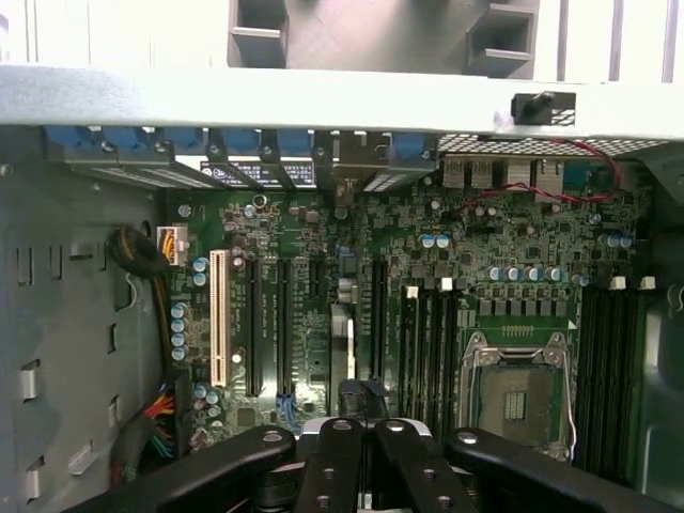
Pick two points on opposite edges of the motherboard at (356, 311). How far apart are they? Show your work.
Physical span ≈ 27.2 cm
Edge pixels: (172, 306), (581, 318)
Span in the image = sqrt((581 - 172)^2 + (318 - 306)^2) = 409 px
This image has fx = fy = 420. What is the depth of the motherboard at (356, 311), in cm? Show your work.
Depth = focal length * physical span / span in the image = 420 * 27.2 / 409 = 27.9 cm
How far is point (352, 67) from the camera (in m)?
0.28
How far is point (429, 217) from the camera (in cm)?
27.5
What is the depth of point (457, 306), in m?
0.28
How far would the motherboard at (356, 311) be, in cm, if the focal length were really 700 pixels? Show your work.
Depth = focal length * physical span / span in the image = 700 * 27.2 / 409 = 46.6 cm
